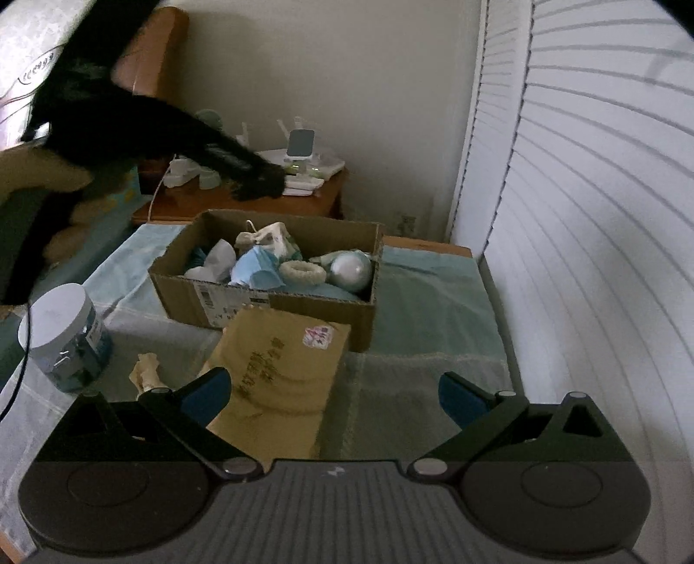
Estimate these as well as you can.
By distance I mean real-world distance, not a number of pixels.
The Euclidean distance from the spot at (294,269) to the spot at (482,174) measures 53 cm.
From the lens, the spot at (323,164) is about 82 cm away.
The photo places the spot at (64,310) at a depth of 23 cm.
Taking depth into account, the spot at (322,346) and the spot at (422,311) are 15 cm apart.
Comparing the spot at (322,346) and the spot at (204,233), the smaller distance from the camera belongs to the spot at (322,346).
